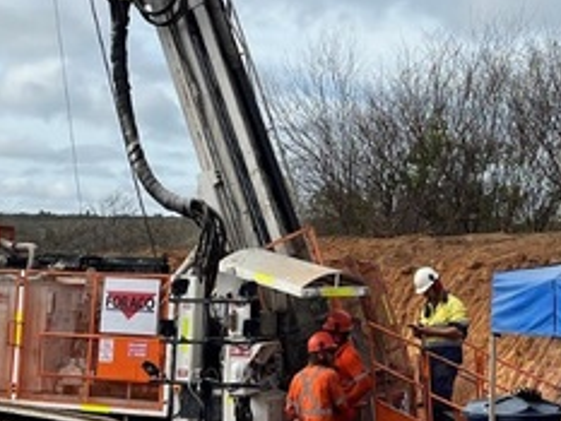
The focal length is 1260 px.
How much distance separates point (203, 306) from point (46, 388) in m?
1.71

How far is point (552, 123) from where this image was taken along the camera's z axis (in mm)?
28464

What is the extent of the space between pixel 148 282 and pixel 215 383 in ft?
4.41

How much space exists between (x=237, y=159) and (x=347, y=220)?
17.6 metres

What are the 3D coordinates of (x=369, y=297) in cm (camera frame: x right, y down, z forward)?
(83, 81, 1169)

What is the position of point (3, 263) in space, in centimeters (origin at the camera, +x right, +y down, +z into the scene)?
(-270, 52, 1254)

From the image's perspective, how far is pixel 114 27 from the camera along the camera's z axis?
38.8 feet

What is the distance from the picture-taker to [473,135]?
94.0 ft

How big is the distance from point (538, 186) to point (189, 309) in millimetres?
18195

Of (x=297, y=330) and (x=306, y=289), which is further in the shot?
(x=297, y=330)

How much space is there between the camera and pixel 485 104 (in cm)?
2926

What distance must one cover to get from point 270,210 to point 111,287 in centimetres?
156

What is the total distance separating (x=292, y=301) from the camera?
11329 millimetres

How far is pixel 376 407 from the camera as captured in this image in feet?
34.8

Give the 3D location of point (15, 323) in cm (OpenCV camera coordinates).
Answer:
(-236, 101, 1148)

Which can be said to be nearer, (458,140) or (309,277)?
(309,277)

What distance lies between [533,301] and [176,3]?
4629mm

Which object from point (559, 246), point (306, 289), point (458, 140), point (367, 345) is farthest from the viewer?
point (458, 140)

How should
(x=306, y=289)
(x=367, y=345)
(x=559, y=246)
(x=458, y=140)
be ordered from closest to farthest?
(x=306, y=289) → (x=367, y=345) → (x=559, y=246) → (x=458, y=140)

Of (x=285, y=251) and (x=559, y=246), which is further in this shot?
(x=559, y=246)

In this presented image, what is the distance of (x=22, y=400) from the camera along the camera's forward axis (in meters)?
11.4

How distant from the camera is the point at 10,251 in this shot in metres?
12.9

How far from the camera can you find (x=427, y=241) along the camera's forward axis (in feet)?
80.0
